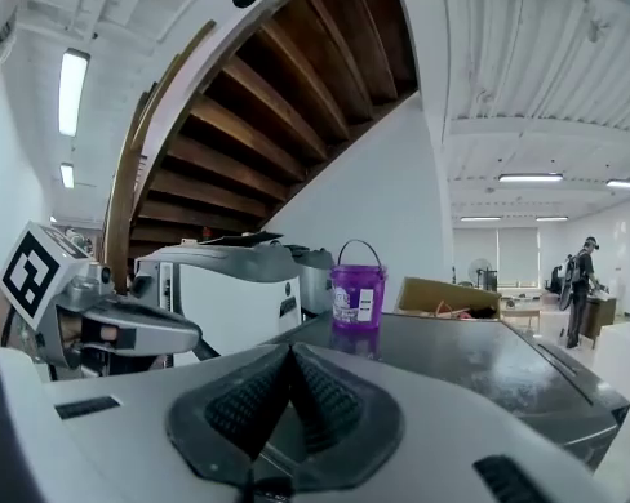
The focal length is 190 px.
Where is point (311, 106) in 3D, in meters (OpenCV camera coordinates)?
(-0.005, -1.023, 1.189)

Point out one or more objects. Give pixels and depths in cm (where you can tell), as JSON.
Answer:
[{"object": "cardboard box", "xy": [446, 299]}, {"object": "person", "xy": [585, 267]}, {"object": "wooden staircase", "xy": [271, 103], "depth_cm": 99.4}, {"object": "purple bucket", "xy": [358, 294], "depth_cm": 49.7}]

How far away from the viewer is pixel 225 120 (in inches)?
37.69

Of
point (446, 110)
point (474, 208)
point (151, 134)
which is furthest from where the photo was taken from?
point (474, 208)

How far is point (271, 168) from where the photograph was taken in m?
1.548

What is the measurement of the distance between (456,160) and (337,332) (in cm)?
339.5

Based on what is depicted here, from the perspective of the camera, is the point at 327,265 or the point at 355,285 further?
the point at 327,265

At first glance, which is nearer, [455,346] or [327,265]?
[455,346]

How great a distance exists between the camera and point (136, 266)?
63.2 cm

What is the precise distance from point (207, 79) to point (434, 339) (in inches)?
52.10

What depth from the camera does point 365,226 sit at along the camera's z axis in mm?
1637

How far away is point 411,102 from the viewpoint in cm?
143.3

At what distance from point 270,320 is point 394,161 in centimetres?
157.9

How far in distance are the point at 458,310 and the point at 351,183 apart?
1260 mm

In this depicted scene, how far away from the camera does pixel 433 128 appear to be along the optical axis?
1596 millimetres

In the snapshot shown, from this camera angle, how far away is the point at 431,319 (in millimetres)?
581

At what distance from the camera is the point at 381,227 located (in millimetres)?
1592

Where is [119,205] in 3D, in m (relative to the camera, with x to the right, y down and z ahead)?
(-1.339, -0.320, 0.950)
